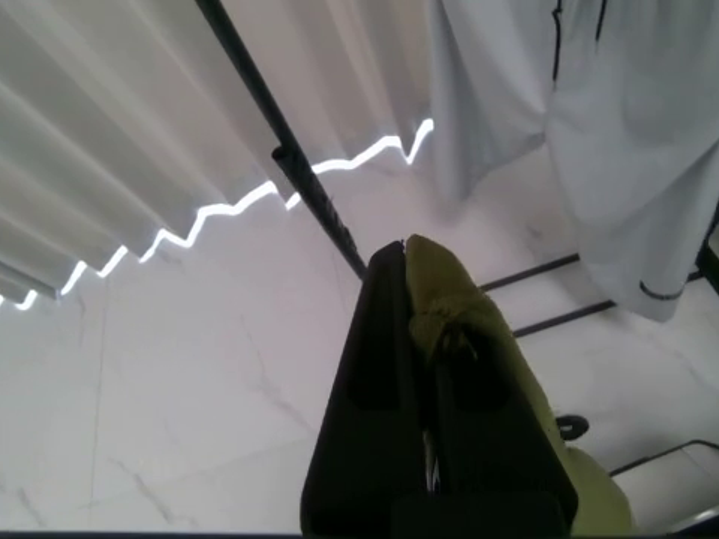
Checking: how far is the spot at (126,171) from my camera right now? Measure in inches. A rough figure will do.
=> 55 in
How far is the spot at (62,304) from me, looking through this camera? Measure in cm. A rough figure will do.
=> 168 cm
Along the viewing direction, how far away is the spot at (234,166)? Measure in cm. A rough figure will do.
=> 151 cm
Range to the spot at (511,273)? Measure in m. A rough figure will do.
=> 1.25 m
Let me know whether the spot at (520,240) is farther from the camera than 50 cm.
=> yes
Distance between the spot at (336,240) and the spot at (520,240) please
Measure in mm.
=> 686 mm
